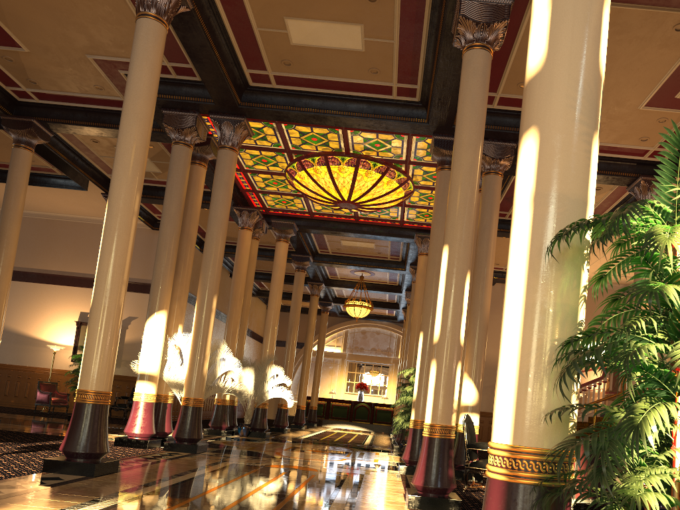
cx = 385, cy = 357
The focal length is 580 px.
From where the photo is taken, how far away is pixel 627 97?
8988 millimetres

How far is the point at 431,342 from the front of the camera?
990cm

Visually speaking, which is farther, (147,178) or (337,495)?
(147,178)

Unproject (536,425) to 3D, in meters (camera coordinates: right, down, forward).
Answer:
(0.61, 0.27, 2.32)

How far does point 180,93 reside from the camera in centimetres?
980

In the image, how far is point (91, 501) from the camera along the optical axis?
496 centimetres

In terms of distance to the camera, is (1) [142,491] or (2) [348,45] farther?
(2) [348,45]

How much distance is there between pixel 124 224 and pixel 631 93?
754 cm

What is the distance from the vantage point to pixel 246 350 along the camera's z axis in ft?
92.3

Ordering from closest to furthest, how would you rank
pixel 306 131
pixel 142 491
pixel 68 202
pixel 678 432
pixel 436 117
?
pixel 678 432, pixel 142 491, pixel 436 117, pixel 306 131, pixel 68 202

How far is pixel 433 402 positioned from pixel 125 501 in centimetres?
322

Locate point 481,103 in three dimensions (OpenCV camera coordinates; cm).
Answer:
(108, -297, 674)

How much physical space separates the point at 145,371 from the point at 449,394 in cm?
591

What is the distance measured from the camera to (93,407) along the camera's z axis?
21.0 ft

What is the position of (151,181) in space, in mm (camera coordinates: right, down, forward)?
(-6005, -4468, 14635)

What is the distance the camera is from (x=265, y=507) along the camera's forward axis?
547 centimetres

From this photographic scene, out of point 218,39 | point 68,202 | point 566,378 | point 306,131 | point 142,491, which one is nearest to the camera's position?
point 566,378

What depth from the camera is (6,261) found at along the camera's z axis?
1093 cm

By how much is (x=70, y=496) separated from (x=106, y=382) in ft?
5.79

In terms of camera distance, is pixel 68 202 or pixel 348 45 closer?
pixel 348 45

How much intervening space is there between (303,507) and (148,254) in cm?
1546

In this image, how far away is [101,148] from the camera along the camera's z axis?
12.9 meters

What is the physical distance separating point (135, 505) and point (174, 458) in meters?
3.84
